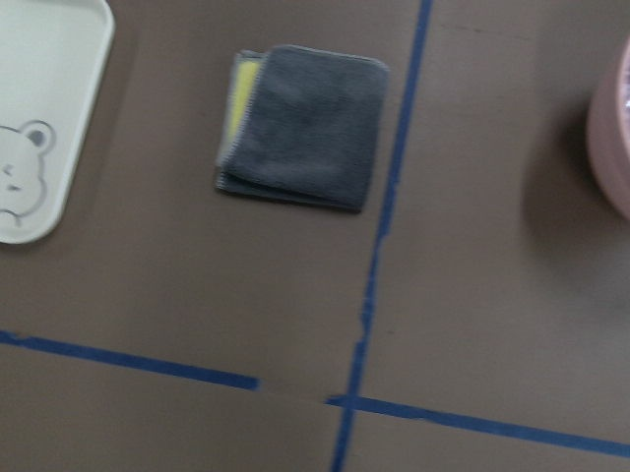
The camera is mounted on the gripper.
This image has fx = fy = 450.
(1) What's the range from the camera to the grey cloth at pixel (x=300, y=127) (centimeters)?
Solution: About 36.7 centimeters.
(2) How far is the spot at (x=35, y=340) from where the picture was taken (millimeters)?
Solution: Somewhere near 355 millimeters.
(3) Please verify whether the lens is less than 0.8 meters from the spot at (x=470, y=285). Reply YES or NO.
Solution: YES
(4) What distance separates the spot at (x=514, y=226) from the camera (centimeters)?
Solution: Roughly 37.0 centimeters.
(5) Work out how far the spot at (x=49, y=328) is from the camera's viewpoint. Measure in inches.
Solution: Close to 14.0 inches.
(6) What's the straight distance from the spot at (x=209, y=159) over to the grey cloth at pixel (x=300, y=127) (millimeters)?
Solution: About 81 millimeters apart.
